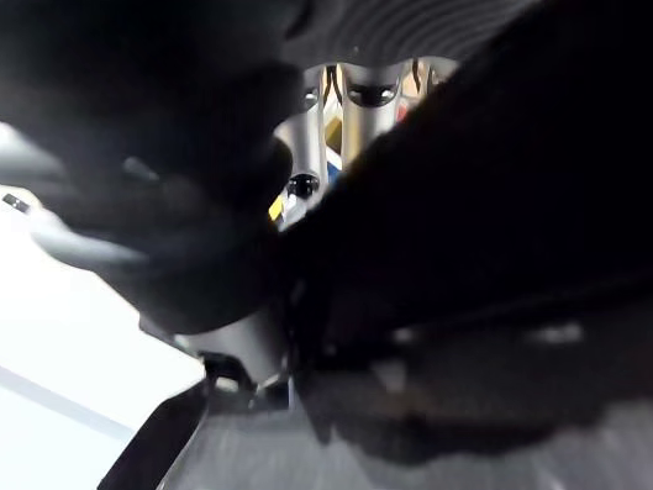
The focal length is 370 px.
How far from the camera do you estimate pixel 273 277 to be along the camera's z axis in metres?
0.08

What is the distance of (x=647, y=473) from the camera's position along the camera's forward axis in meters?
0.07

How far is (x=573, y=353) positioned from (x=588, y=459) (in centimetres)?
2.0

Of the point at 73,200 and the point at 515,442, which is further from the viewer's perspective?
the point at 515,442

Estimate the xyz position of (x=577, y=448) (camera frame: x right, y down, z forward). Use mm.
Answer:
(49, 40, 72)

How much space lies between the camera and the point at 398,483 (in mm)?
83

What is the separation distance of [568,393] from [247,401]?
76 millimetres

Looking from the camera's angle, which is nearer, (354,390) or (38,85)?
(38,85)

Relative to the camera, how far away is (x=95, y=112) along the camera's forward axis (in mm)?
45

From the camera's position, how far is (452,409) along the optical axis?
0.09 meters

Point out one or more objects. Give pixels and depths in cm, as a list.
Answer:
- dark housing (532, 184): 7.2 cm

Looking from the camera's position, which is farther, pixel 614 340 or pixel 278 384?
pixel 278 384

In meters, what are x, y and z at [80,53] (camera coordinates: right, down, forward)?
(-0.026, -0.020, 0.040)

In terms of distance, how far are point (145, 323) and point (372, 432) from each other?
5.8 cm

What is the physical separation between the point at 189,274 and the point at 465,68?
0.206ft

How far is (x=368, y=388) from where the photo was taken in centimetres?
9.6

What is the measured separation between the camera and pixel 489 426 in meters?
0.08

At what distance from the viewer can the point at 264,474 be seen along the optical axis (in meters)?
0.10
